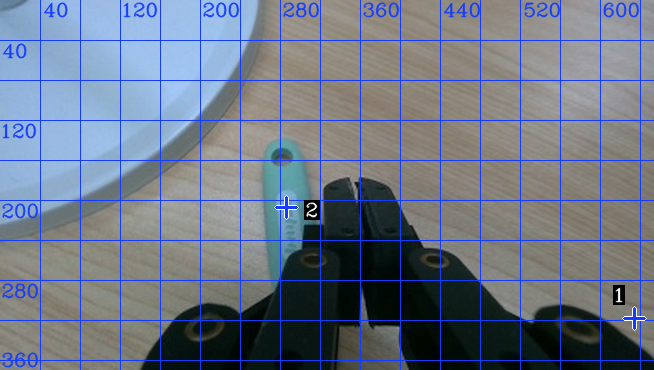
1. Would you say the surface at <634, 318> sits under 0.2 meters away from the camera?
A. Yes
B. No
A
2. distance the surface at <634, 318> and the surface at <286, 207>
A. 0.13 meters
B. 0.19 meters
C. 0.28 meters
A
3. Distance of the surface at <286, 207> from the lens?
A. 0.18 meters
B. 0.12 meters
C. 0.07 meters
B
